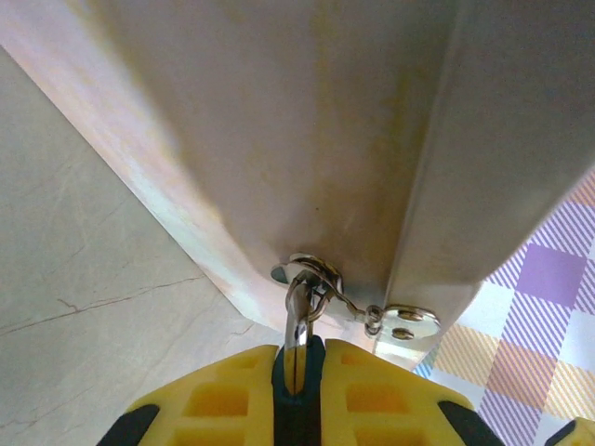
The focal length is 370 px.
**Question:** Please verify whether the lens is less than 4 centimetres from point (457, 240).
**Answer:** no

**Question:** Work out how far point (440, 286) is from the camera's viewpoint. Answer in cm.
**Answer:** 7.0 centimetres

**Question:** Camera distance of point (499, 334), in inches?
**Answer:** 24.7 inches

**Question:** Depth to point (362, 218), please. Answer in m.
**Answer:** 0.066 metres

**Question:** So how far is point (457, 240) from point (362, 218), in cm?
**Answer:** 1.6 centimetres

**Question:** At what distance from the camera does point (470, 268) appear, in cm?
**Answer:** 6.3 centimetres

